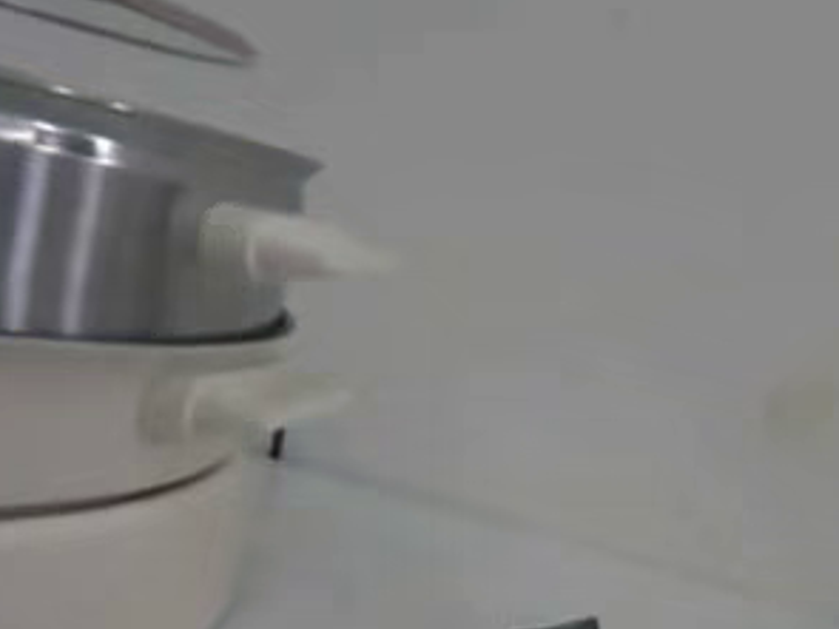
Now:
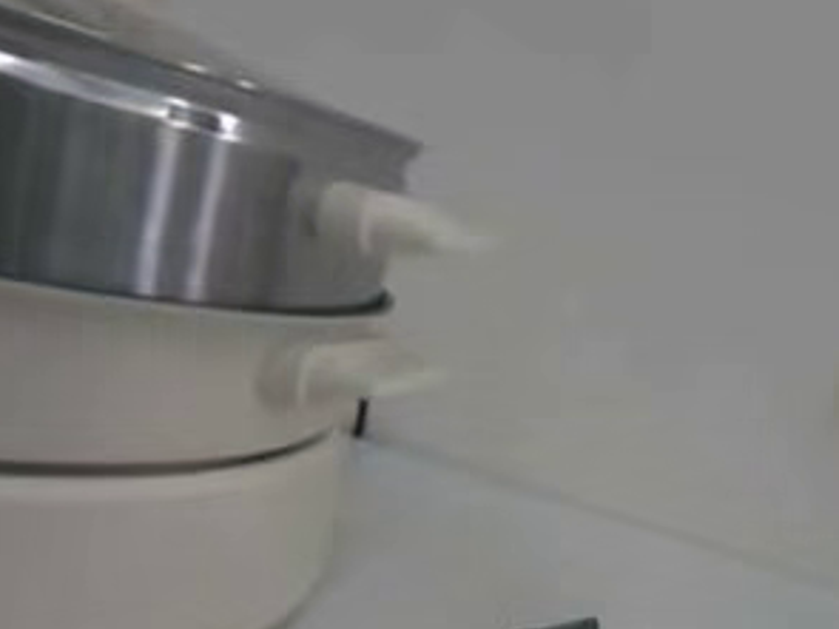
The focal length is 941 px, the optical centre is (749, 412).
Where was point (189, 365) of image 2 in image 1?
[66, 401]
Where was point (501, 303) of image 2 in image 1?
[425, 319]
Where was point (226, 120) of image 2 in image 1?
[99, 144]
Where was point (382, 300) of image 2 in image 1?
[282, 324]
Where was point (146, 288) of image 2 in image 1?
[15, 323]
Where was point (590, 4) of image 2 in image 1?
[510, 15]
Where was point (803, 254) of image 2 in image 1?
[731, 266]
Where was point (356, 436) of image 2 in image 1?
[273, 459]
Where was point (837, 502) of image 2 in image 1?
[770, 514]
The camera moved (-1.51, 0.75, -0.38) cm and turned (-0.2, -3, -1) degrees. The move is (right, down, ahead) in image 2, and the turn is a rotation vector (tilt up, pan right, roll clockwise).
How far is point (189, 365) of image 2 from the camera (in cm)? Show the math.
In image 1: (66, 401)
Lens distortion: too large to triangulate
Depth by eye ≈ 30.9 cm
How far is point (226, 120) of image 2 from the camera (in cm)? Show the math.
In image 1: (99, 144)
Lens distortion: too large to triangulate
Depth by eye ≈ 30.3 cm
